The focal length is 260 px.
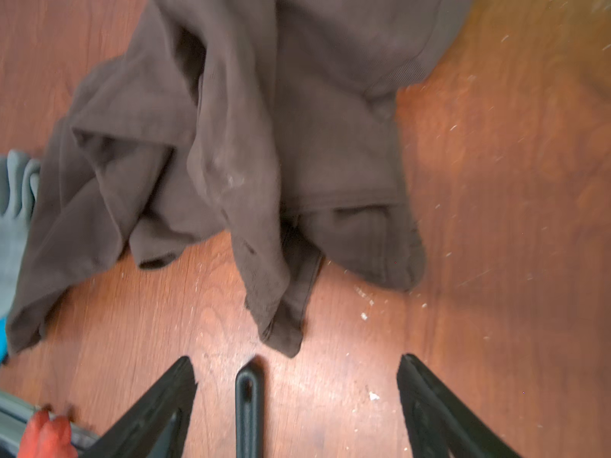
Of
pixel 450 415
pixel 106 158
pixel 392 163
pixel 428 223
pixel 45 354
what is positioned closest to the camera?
pixel 450 415

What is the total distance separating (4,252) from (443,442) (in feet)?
1.442

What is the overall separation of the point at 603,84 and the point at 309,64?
215 mm

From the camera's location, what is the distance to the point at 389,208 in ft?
0.529

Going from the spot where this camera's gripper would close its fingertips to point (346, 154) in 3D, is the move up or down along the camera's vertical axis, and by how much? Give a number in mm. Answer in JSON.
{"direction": "up", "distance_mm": 96}

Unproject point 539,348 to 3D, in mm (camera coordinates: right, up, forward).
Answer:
(160, -76, 179)

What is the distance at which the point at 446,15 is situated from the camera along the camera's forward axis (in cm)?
19.3

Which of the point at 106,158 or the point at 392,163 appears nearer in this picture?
the point at 392,163

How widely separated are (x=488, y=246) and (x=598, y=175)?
85 millimetres

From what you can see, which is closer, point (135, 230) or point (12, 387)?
point (135, 230)

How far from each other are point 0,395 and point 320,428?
1.152 feet

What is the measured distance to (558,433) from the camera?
172 millimetres

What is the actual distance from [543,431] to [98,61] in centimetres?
54.0

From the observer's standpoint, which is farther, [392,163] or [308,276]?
[308,276]

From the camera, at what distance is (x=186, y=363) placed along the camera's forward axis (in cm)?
9.2

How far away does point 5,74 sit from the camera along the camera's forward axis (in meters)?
0.346

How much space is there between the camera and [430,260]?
0.658 feet

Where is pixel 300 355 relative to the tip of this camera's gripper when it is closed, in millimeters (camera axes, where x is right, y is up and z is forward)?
(-4, -47, 118)

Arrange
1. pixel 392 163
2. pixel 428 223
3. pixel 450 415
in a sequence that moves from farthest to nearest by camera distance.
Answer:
pixel 428 223
pixel 392 163
pixel 450 415

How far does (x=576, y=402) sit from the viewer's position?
0.564ft

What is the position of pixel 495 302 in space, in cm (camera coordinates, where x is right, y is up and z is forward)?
(13.8, -4.9, 18.8)

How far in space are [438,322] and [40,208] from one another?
404 millimetres

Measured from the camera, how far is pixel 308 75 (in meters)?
0.178

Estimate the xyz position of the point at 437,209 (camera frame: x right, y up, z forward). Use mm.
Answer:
(104, 14, 204)

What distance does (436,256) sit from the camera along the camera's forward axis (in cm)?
20.0

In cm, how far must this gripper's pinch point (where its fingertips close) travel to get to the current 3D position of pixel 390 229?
9.7

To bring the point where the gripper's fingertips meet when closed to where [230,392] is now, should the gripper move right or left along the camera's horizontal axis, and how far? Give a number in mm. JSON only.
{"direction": "left", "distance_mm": 65}
